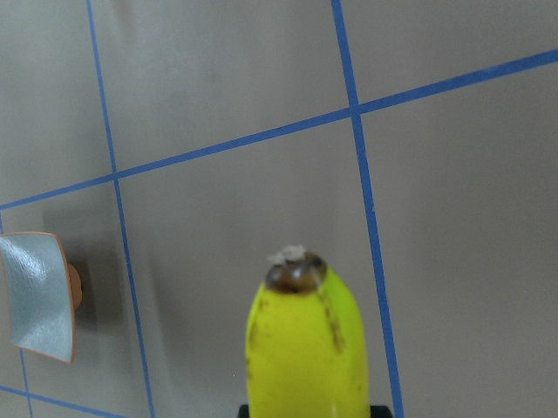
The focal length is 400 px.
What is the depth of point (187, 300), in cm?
56.9
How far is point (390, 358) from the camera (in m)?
0.416
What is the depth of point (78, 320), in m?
0.721
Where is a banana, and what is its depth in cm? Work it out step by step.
Location: (307, 363)
Opposite edges: (246, 332), (363, 332)
Apparent span = 363 − 246 = 117 px
Physical span ≈ 3.4 cm
Depth = focal length × physical span / apparent span = 400 × 3.4 / 117 = 11.6 cm
